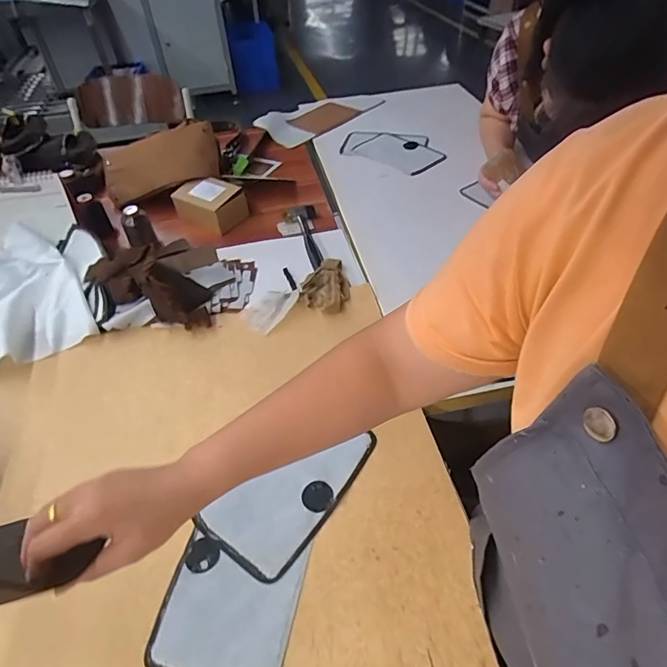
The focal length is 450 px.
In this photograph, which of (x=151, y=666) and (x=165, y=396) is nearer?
(x=151, y=666)

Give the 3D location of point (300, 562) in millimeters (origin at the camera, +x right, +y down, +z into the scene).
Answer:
(-37, 256, 508)

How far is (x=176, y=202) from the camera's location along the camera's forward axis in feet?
3.083

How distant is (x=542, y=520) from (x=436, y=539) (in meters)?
0.333

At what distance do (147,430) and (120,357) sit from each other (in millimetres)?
156

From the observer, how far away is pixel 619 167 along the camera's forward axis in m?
0.200

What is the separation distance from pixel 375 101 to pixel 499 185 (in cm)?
62.7

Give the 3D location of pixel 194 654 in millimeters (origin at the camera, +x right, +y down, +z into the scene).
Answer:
(-138, 318, 451)

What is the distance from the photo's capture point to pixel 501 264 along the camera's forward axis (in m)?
0.253

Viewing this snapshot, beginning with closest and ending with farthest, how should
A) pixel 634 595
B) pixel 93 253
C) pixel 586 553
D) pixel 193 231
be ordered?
pixel 634 595 < pixel 586 553 < pixel 93 253 < pixel 193 231

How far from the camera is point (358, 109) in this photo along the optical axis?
4.406 feet

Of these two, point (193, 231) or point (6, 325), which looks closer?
point (6, 325)

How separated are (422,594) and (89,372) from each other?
0.560 metres

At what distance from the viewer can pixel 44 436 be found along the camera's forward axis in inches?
24.45

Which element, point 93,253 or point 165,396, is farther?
point 93,253

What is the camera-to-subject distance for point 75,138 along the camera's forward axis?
112.0 cm

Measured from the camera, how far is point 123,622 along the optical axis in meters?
0.477

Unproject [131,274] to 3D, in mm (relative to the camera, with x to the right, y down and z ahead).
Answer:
(-337, -98, 758)

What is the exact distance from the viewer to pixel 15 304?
29.69 inches

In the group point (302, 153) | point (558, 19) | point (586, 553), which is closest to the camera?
point (586, 553)

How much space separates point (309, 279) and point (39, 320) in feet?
1.499

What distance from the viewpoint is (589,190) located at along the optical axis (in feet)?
0.684

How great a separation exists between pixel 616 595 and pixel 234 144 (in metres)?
1.217
